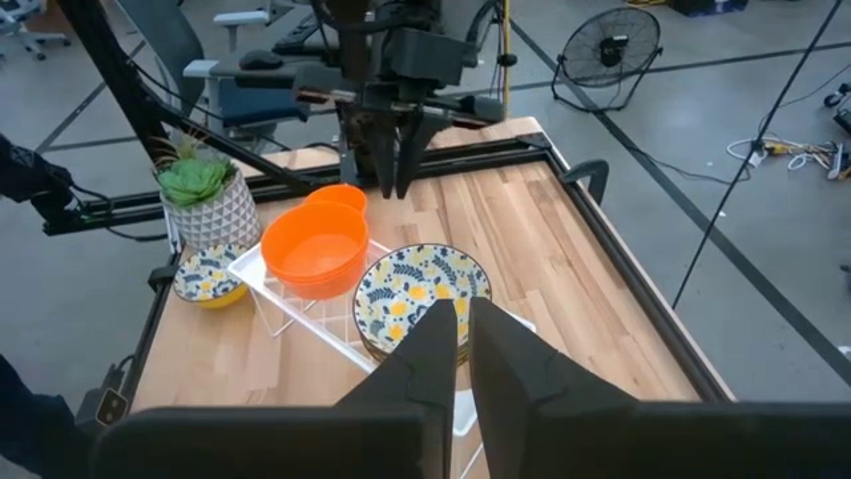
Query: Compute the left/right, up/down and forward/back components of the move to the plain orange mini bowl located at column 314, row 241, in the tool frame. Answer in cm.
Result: 14.2 left, 12.9 down, 39.8 forward
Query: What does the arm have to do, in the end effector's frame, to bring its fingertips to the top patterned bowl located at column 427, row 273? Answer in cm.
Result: 0.5 left, 12.5 down, 29.7 forward
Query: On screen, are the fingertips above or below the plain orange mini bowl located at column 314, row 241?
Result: below
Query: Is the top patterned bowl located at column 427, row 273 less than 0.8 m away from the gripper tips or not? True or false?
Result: true
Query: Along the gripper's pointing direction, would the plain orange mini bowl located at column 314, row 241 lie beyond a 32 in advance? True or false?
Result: false
